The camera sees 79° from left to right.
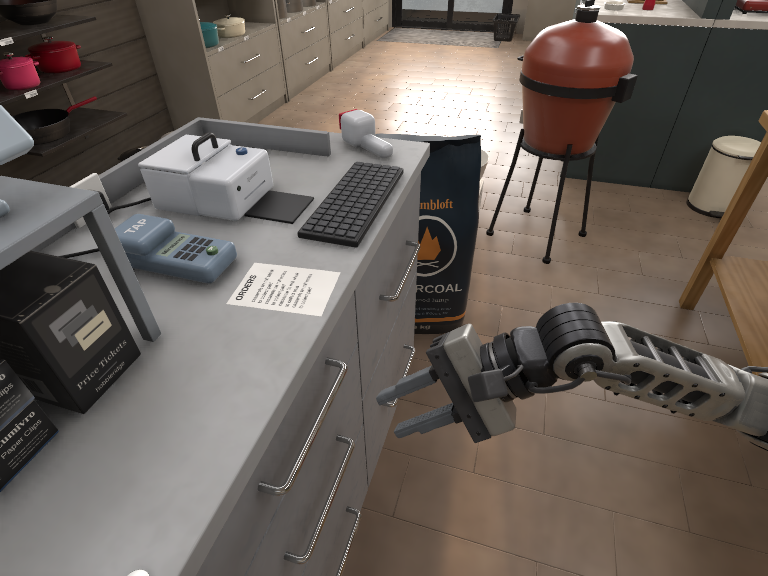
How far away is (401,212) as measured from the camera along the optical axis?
3.524ft

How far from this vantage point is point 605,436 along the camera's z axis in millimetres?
1529

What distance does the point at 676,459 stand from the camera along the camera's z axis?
1.46m

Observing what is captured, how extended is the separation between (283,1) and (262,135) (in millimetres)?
3373

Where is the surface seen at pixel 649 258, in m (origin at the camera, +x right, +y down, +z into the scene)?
(1.298, -0.144, 2.278)

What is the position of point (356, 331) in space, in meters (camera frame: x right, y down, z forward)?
(-0.053, 0.084, 0.895)

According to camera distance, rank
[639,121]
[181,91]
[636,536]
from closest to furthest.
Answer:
1. [636,536]
2. [639,121]
3. [181,91]

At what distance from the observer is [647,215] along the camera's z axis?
258.6 centimetres

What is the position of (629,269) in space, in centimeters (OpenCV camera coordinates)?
(116.6, -8.8, 221.2)

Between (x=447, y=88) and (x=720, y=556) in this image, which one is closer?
(x=720, y=556)

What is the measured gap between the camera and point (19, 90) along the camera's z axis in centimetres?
207.4

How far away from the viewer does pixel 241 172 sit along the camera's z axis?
2.798ft

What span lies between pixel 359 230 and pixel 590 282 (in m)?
1.66

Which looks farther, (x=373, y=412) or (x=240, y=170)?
(x=373, y=412)

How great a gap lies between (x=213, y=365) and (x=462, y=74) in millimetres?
4800

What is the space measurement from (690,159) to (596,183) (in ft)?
1.63

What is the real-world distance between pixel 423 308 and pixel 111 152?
7.869 feet

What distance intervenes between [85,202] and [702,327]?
216.7 centimetres

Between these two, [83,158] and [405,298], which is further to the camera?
[83,158]

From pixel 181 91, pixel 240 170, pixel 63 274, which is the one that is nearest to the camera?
pixel 63 274

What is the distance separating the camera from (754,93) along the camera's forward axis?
2389 mm

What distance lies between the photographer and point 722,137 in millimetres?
2465

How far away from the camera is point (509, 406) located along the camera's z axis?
49.0cm
